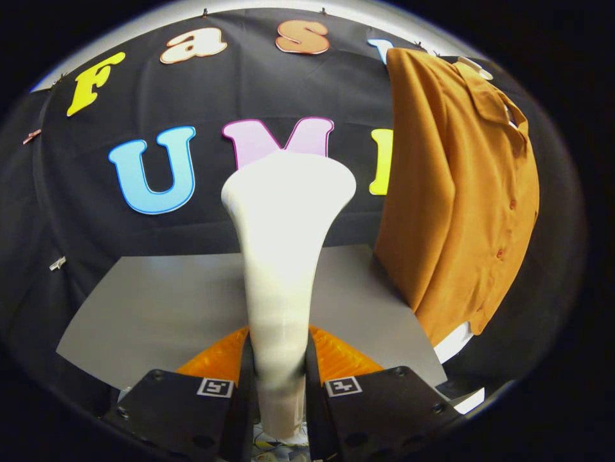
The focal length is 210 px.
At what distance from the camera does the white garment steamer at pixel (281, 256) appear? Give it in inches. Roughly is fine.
4
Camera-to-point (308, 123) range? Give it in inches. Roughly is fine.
23
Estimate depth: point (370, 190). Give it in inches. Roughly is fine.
31
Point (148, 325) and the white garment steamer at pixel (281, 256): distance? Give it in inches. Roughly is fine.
10
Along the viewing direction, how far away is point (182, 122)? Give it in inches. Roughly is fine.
19
